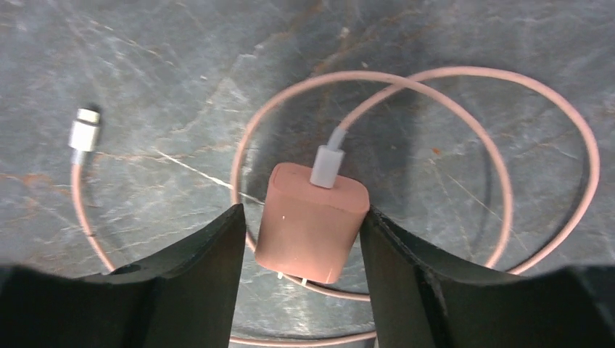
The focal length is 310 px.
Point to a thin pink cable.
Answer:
[498,158]

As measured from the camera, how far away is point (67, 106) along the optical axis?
14.4cm

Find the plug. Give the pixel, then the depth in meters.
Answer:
[312, 221], 0.126 meters

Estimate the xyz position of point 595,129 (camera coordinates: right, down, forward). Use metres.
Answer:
(0.116, -0.018, 0.124)

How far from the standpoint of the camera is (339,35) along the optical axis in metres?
0.119

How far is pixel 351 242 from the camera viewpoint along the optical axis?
13.0 centimetres

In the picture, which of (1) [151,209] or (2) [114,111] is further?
(1) [151,209]

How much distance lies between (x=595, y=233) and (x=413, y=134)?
10.1cm

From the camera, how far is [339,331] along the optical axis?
7.71 inches

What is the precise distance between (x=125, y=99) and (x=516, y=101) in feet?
0.541

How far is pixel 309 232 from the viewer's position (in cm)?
12.8

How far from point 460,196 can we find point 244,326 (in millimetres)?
155

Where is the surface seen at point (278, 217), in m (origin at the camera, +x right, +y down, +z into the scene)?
(-0.011, 0.017, 0.126)

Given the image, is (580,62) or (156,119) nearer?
(580,62)

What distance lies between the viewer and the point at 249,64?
12.7 cm

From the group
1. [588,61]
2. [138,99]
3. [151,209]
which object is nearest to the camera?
[588,61]

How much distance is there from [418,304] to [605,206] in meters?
0.128

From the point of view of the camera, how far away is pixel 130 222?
0.567 feet

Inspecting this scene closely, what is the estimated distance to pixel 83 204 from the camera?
17.1cm
